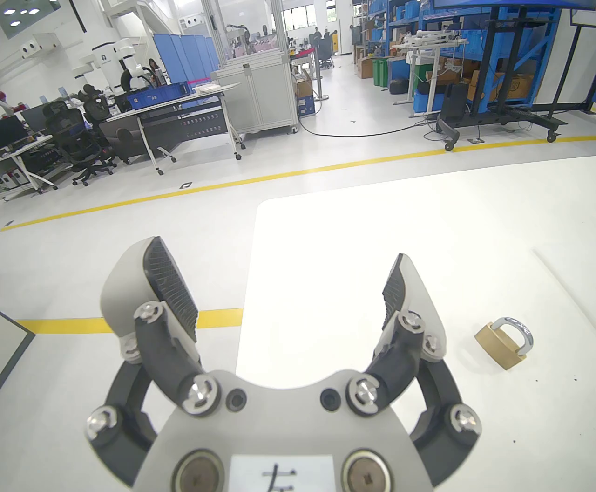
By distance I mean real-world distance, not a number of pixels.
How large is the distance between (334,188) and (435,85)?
197.1cm

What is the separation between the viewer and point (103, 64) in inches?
112.12

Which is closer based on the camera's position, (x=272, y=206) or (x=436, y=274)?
(x=436, y=274)

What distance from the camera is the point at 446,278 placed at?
311 millimetres

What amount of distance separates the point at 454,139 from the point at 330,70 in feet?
21.062

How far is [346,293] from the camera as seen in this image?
0.324m

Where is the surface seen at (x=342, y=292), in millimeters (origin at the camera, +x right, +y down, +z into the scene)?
(78, 69, 327)

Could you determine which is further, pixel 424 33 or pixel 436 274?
pixel 424 33

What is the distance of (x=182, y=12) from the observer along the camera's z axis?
5149 mm

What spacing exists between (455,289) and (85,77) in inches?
199.63

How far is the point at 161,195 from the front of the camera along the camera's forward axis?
2407 millimetres

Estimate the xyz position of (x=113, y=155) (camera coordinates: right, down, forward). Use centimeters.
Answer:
(-299.1, -152.6, 360.4)

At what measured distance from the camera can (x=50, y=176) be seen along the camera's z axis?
11.960 ft

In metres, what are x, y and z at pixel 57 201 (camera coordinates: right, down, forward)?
(-3.315, -0.629, 2.957)

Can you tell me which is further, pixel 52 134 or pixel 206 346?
pixel 52 134

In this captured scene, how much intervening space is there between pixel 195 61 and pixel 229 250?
6.933 metres

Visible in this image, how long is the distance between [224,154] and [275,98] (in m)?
1.012

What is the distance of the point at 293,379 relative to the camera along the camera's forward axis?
10.20 inches

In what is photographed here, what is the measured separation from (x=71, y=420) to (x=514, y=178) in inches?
72.20

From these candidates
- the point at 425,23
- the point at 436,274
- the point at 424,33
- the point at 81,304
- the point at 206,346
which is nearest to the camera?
the point at 436,274

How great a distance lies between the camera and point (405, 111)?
2.949 metres

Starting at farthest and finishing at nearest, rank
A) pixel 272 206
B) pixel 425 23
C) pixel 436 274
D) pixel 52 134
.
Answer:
pixel 425 23 → pixel 52 134 → pixel 272 206 → pixel 436 274

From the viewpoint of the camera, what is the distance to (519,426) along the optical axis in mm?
188
